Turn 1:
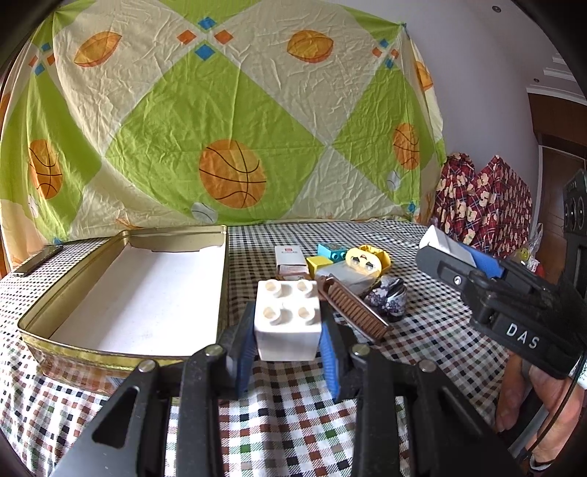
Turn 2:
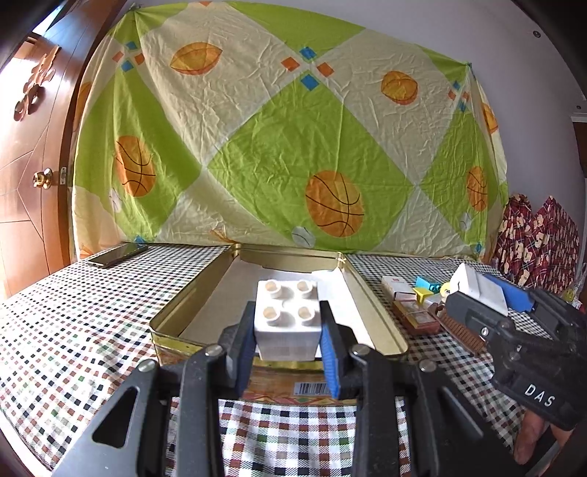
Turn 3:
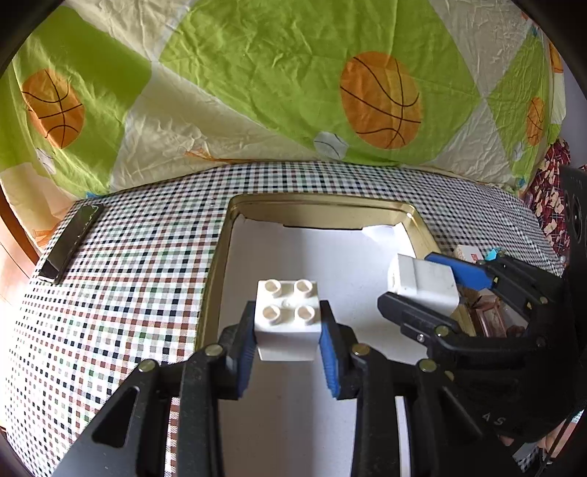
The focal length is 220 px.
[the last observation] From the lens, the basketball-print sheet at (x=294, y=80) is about 9 inches away.
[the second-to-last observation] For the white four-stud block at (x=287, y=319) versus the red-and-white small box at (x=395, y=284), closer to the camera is the white four-stud block.
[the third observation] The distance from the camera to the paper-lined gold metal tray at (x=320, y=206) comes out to 9 inches.
